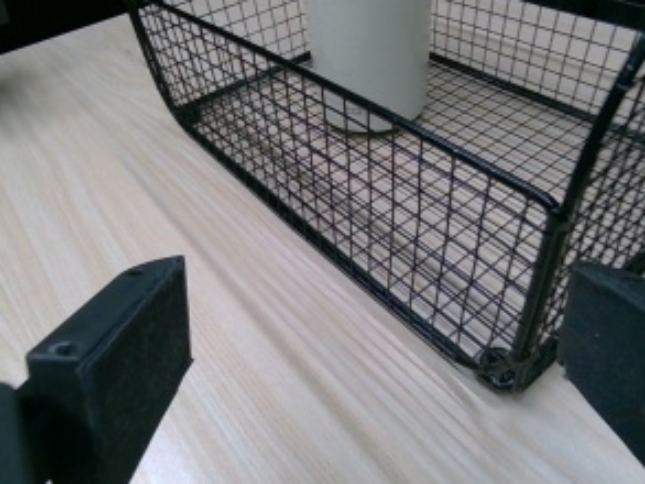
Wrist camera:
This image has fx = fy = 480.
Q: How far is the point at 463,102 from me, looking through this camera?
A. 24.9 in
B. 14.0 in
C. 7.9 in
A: B
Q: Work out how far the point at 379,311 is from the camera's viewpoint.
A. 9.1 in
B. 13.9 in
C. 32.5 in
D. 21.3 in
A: A
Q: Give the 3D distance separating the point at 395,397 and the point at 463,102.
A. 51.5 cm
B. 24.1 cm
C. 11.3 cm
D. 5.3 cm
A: B
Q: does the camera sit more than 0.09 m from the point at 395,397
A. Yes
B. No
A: A
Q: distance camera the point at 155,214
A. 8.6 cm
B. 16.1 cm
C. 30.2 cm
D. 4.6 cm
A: C
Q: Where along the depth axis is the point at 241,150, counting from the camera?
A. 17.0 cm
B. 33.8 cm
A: B
